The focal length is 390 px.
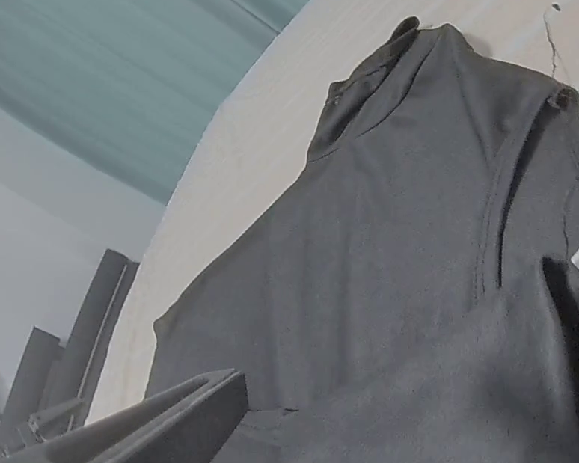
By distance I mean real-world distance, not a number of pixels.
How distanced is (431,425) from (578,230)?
96mm

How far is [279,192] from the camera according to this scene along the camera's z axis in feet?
1.458

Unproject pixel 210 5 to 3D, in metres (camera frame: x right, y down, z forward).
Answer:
(-0.398, -0.971, 1.591)

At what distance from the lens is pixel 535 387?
107 millimetres

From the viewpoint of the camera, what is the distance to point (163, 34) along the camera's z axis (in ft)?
5.727

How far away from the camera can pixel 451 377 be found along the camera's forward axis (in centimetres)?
13.8

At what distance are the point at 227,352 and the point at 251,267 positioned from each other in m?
0.086

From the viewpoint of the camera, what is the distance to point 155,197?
2768 millimetres

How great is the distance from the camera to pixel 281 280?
0.328 m

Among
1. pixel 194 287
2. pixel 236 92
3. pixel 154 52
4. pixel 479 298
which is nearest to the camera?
pixel 479 298

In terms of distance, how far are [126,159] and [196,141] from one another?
55.9 centimetres

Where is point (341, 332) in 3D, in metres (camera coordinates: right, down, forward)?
(0.029, 0.060, 0.228)

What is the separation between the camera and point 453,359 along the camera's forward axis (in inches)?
5.51

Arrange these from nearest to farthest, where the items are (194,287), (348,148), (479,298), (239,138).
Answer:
(479,298), (348,148), (194,287), (239,138)

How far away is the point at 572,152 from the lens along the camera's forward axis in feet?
0.437

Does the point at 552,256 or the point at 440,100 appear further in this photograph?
the point at 440,100

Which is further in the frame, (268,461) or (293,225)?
(293,225)

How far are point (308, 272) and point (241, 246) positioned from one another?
17.8cm

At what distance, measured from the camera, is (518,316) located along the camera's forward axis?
4.72 inches

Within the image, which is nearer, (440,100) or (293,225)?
(440,100)

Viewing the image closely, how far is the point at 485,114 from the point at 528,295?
10.8cm

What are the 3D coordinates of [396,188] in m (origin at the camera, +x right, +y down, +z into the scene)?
(0.068, -0.027, 0.241)

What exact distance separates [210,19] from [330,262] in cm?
172.0
